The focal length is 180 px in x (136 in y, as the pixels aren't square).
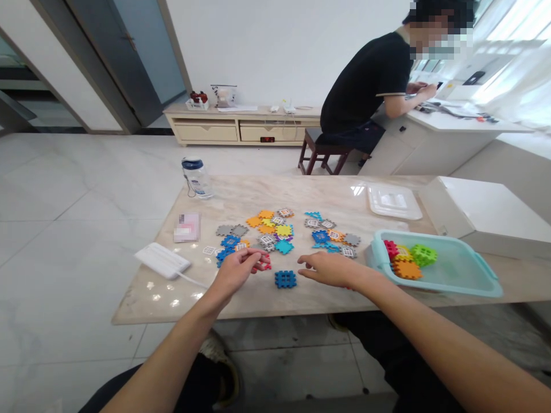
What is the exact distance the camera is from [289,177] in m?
0.891

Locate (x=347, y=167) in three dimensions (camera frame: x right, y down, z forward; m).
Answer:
(0.715, -0.514, 1.804)

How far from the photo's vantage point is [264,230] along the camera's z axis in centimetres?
62.0

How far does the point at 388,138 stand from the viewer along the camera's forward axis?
1.076 m

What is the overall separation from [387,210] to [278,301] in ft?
1.931

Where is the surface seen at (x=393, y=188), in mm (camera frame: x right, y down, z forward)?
(552, -115, 853)

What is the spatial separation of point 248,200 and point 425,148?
933mm

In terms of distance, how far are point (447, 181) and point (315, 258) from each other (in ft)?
2.372

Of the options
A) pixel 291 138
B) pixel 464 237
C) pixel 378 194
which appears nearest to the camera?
pixel 464 237

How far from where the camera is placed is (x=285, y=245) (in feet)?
1.888

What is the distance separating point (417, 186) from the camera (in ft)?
2.831

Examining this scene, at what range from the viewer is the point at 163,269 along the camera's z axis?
0.477 meters

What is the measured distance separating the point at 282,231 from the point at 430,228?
21.64 inches

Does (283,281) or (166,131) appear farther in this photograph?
(166,131)

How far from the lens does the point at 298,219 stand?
0.663 m

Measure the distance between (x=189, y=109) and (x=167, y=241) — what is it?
1648 millimetres

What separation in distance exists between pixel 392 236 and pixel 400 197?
370mm

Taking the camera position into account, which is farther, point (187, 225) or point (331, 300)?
point (187, 225)

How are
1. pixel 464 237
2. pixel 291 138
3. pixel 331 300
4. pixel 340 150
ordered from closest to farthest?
1. pixel 331 300
2. pixel 464 237
3. pixel 340 150
4. pixel 291 138

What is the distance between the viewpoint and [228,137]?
177.4cm

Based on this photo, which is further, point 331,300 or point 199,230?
point 199,230

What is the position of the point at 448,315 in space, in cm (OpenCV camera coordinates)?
(74.9, 62.7, 80.9)

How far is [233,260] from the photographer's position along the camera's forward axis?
37.4 centimetres
